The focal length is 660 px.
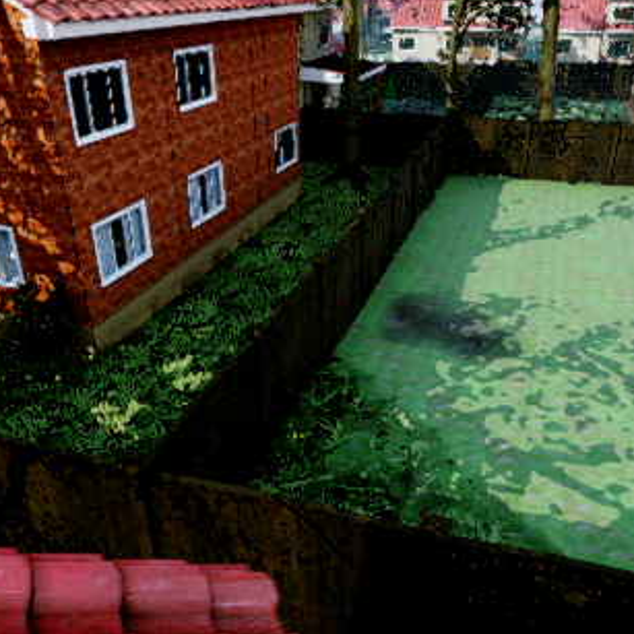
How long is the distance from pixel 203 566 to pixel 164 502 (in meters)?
3.51

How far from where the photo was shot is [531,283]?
17.8 metres

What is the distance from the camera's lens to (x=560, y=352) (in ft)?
47.6

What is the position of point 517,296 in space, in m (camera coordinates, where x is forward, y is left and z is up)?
(17.15, -5.25, 0.54)

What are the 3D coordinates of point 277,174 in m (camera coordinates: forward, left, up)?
(22.95, 1.34, 4.93)

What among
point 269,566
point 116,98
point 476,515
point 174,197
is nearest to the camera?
point 269,566

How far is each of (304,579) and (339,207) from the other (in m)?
17.4

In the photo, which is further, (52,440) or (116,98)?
(116,98)

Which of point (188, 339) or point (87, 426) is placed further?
point (188, 339)

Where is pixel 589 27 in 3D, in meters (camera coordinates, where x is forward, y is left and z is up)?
(61.16, -25.48, 26.98)

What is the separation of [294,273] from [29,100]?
7865 millimetres

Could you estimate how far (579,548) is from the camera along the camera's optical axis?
9456 millimetres

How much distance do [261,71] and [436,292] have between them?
906cm

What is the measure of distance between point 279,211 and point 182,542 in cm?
1700

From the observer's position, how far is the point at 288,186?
2406cm

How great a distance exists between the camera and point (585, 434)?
11.8 m

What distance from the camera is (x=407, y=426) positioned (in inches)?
465

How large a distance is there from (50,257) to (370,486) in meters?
8.10

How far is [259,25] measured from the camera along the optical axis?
20.0 m

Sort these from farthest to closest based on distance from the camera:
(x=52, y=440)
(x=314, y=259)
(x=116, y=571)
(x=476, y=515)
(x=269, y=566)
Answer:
(x=314, y=259), (x=52, y=440), (x=476, y=515), (x=269, y=566), (x=116, y=571)

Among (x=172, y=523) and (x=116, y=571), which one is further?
(x=172, y=523)

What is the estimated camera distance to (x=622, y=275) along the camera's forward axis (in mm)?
18243

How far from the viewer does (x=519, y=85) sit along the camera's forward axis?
46934mm
